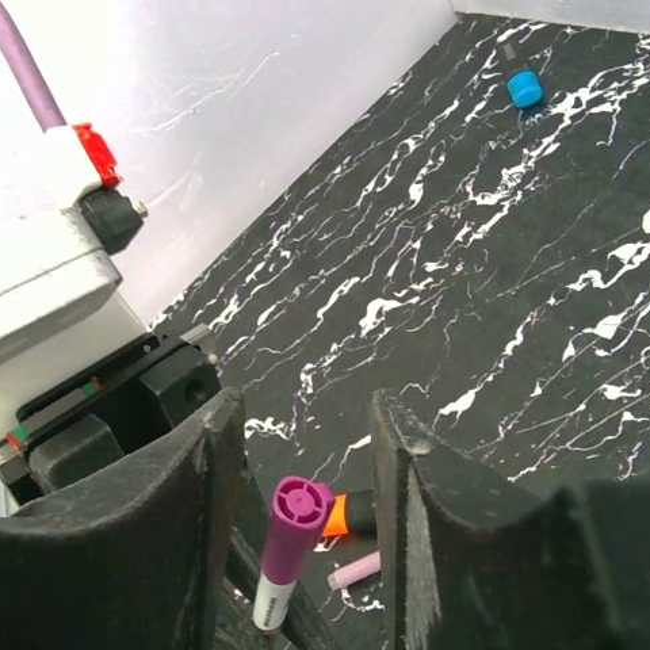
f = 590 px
Prompt: please estimate depth for the magenta cap at <304, 500>
Report lengths in inches.
Response: 5

